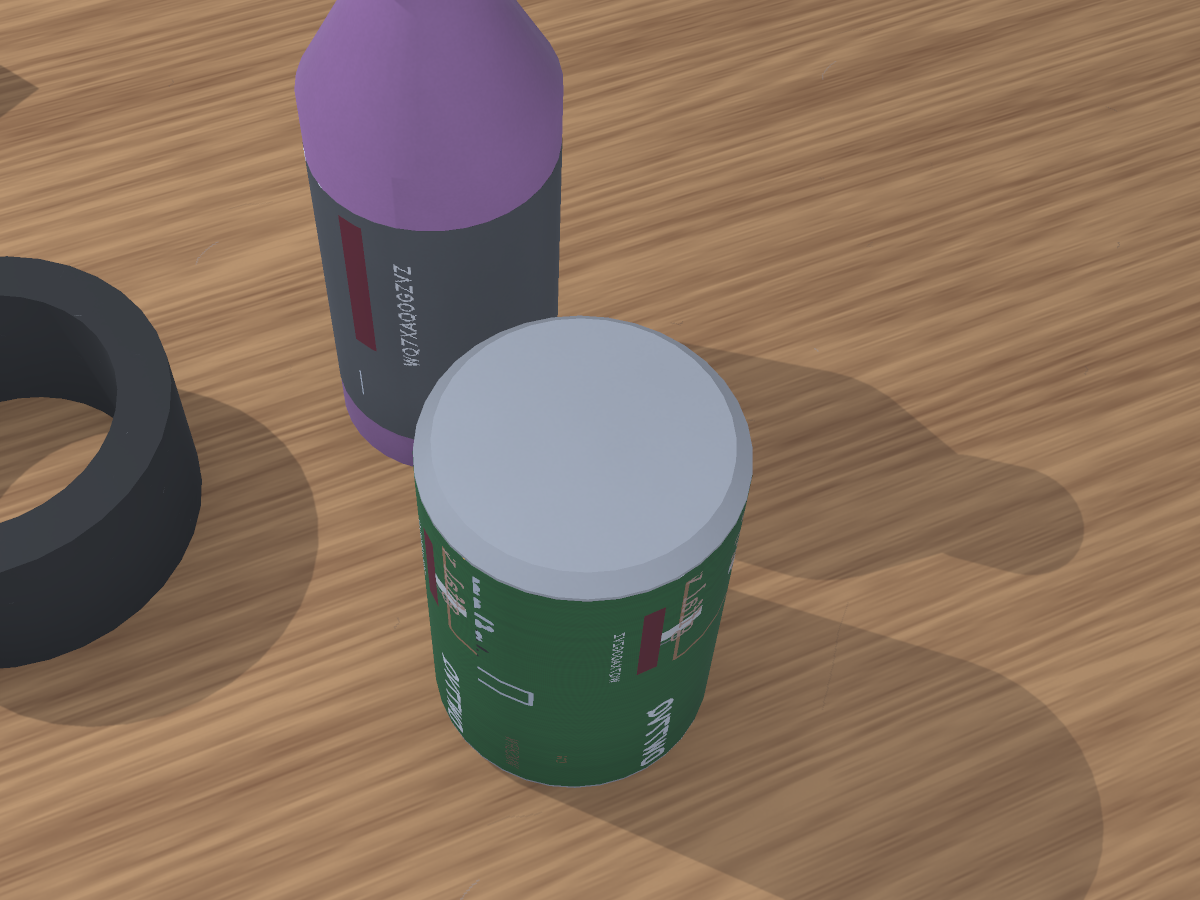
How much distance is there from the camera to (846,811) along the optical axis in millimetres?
412

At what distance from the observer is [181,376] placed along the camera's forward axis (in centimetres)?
48.1

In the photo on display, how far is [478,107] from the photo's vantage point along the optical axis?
0.359 metres

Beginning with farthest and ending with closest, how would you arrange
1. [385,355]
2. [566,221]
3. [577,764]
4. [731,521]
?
[566,221] > [385,355] > [577,764] > [731,521]

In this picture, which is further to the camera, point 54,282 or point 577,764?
point 54,282

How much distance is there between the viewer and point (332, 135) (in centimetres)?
36.6

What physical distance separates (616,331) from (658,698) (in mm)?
89

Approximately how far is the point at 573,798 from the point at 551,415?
0.119 m

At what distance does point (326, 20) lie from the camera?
369mm

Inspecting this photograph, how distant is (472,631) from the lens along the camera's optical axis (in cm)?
35.4

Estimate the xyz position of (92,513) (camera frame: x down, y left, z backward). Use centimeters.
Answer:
(1.6, 12.7, -39.7)

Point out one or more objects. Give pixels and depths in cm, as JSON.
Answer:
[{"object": "can", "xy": [578, 542], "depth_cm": 32.7}]

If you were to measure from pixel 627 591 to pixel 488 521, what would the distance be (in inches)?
1.27

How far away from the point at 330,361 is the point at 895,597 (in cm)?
18.4

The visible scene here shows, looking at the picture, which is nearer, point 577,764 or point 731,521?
point 731,521

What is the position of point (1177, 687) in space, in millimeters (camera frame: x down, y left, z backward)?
(65, -159, -436)

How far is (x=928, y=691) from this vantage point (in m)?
0.432

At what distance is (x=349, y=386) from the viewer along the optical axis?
0.455m
